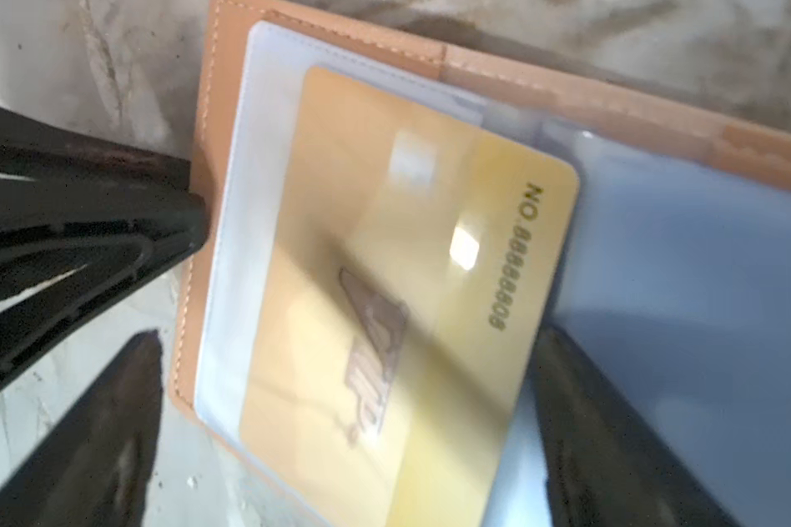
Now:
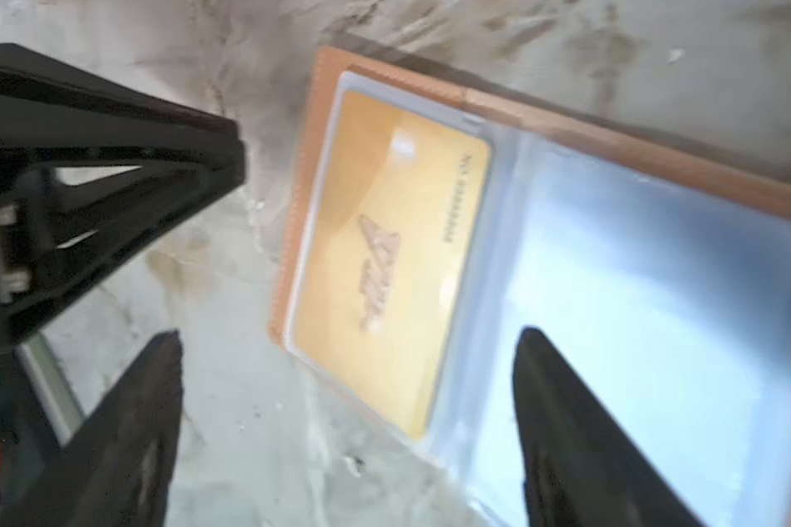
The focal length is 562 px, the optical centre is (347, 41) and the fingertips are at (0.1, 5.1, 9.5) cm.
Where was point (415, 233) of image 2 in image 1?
[435, 307]
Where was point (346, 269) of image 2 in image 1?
[323, 345]
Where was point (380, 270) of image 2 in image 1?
[376, 357]
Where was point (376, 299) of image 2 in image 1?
[372, 400]
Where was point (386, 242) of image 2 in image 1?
[386, 314]
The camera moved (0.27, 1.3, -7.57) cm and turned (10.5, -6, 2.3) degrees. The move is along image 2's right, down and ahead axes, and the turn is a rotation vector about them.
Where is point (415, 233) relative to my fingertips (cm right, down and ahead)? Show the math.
Same point in image 1: (435, 307)
Lens distortion: small
Corrected for the turn = (435, 307) rotated by (-10.5, 6, -2.3) degrees = (525, 450)
Parallax in y = 450 - 233 = 217 px
Pixels from centre = 450 - 41 = 409 px
Depth = (focal length * move down - pixels from centre * move ahead) / parallax = (562 * 1.3 - 409 * (-7.57)) / 217 = (730.6 - (-3096.13)) / 217 = 3826.73 / 217 = 17.6 cm
Right of the camera ≈ 2.1 cm
Down from the camera ≈ 5.6 cm
From the fingertips = (right, down, depth) - fingertips = (2.1, 5.6, 17.6) - (0.1, 5.1, 9.5) = (2.0, 0.5, 8.1) cm
Between the fingers? no
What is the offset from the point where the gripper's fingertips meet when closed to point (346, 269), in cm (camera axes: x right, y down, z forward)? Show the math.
Same point in image 1: (323, 345)
Lens distortion: small
Corrected for the turn = (323, 345) rotated by (-10.5, 6, -2.3) degrees = (399, 495)
Parallax in y = 495 - 269 = 226 px
Pixels from centre = 495 - 41 = 454 px
Depth = (focal length * move down - pixels from centre * move ahead) / parallax = (562 * 1.3 - 454 * (-7.57)) / 226 = (730.6 - (-3436.78)) / 226 = 4167.38 / 226 = 18.4 cm
Right of the camera ≈ 0.0 cm
Down from the camera ≈ 7.0 cm
From the fingertips = (right, down, depth) - fingertips = (0.0, 7.0, 18.4) - (0.1, 5.1, 9.5) = (-0.1, 1.9, 8.9) cm
Between the fingers? no
